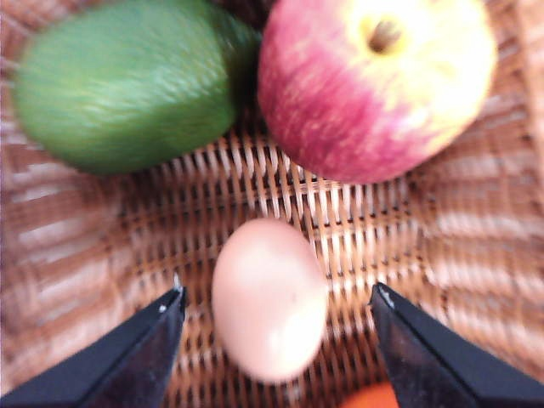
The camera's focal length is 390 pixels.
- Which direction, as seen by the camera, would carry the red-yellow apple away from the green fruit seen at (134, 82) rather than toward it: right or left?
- Right.
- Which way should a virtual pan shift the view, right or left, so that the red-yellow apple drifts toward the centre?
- Right.
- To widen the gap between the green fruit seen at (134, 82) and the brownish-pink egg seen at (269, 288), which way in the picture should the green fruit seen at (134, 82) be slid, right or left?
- Left.
